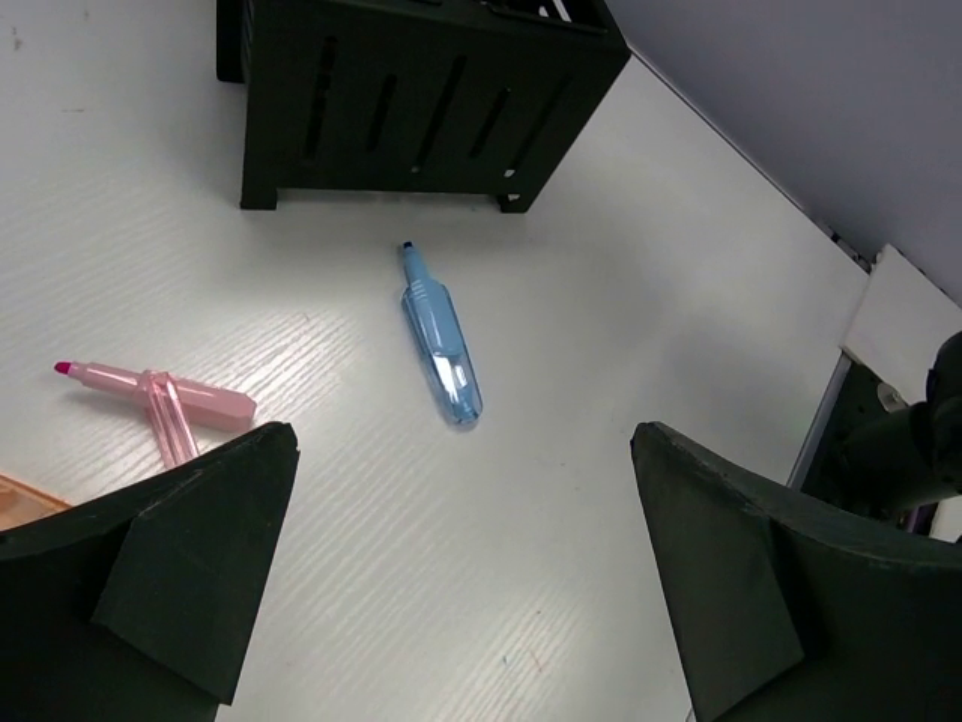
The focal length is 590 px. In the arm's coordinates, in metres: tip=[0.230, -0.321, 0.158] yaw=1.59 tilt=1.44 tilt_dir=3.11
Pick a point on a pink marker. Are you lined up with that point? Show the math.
Pink marker: pixel (215, 406)
Going straight down, the gripper lands at: (352, 560)
Gap right in the image ~ -0.070 m
Gap up in the image ~ 0.057 m
Image right, in the arm's axes = (cos(yaw), sin(yaw)) = (cos(1.59), sin(1.59)) = (-0.019, 1.000)
Image up, in the arm's axes = (-sin(yaw), cos(yaw)) = (-1.000, -0.019)
Move = gap right * image right + gap up * image up = -0.070 * (-0.019, 1.000) + 0.057 * (-1.000, -0.019) = (-0.056, -0.071) m
New position = tip + move = (0.230, -0.321) + (-0.056, -0.071) = (0.174, -0.392) m
Length of the move = sqrt((-0.056)**2 + (-0.071)**2) = 0.090 m
Lined up (within 0.02 m)? 0.090 >= 0.02, so no
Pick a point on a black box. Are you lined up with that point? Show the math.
Black box: pixel (412, 97)
Going straight down, the gripper lands at: (352, 560)
Gap right in the image ~ -0.011 m, after correcting for the viewing angle (in raw pixels, the point is right of the landing spot)
Gap up in the image ~ 0.201 m
Image right, in the arm's axes = (cos(yaw), sin(yaw)) = (cos(1.59), sin(1.59)) = (-0.019, 1.000)
Image up, in the arm's axes = (-sin(yaw), cos(yaw)) = (-1.000, -0.019)
Move = gap right * image right + gap up * image up = -0.011 * (-0.019, 1.000) + 0.201 * (-1.000, -0.019) = (-0.201, -0.015) m
New position = tip + move = (0.230, -0.321) + (-0.201, -0.015) = (0.029, -0.336) m
Length of the move = sqrt((-0.201)**2 + (-0.015)**2) = 0.202 m
Lined up (within 0.02 m)? 0.202 >= 0.02, so no
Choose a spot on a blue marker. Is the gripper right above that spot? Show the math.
Blue marker: pixel (426, 301)
Going straight down, the gripper lands at: (352, 560)
Gap right in the image ~ 0.023 m
Gap up in the image ~ 0.142 m
Image right, in the arm's axes = (cos(yaw), sin(yaw)) = (cos(1.59), sin(1.59)) = (-0.019, 1.000)
Image up, in the arm's axes = (-sin(yaw), cos(yaw)) = (-1.000, -0.019)
Move = gap right * image right + gap up * image up = 0.023 * (-0.019, 1.000) + 0.142 * (-1.000, -0.019) = (-0.142, 0.020) m
New position = tip + move = (0.230, -0.321) + (-0.142, 0.020) = (0.088, -0.301) m
Length of the move = sqrt((-0.142)**2 + 0.020**2) = 0.143 m
Lined up (within 0.02 m)? 0.143 >= 0.02, so no
